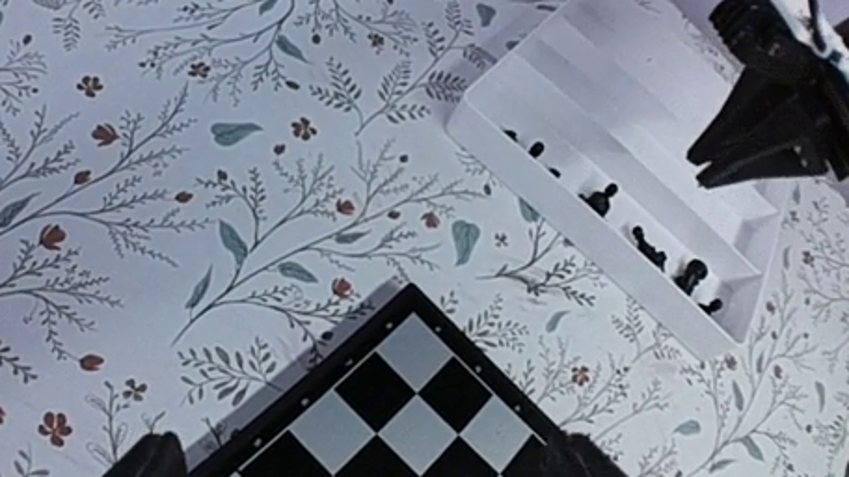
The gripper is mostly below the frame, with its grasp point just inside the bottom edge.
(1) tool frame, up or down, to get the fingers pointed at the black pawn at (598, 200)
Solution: For pointing at the black pawn at (598, 200), the required vertical shift in the gripper frame is down.
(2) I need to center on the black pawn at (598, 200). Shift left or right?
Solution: Aligning the TCP with the black pawn at (598, 200) requires a shift to the right.
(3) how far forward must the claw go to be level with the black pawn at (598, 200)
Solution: The approach depth from the fingertips to the black pawn at (598, 200) is about 0.310 m.
